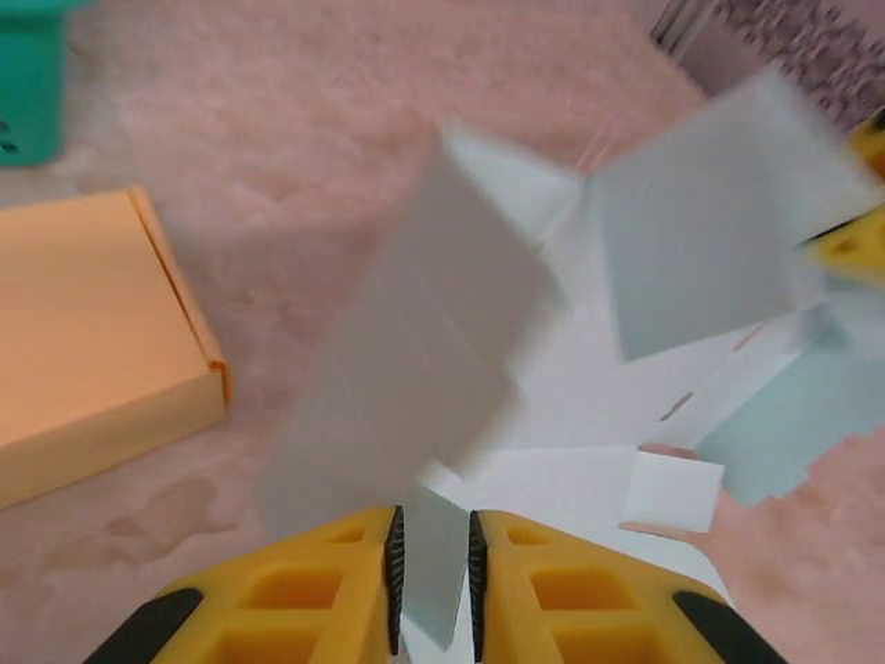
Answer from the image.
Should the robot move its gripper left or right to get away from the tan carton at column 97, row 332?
right
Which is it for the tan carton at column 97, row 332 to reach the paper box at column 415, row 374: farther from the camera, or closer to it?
closer
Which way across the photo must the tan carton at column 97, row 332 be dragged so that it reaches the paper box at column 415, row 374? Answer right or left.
right
